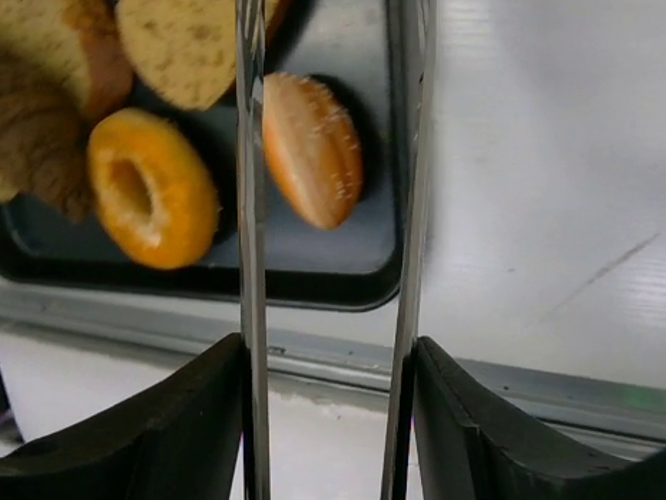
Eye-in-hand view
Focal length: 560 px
Operator: I'd like the distance from the camera to the spot at pixel 327,390. (in cm) No need to be exact. Digits only.
Robot: 37
Operator: Estimate the true distance between the spot at pixel 576,386 and the spot at pixel 436,208. (in cm) No need to be exact. Digits only.
Robot: 13
Operator: Is the spot at pixel 576,386 in front of the spot at pixel 175,424, as seen from the camera?
Robot: No
Operator: Which one is closer to the lens, the spot at pixel 36,207 or the spot at pixel 358,148, in this image?
Robot: spot at pixel 358,148
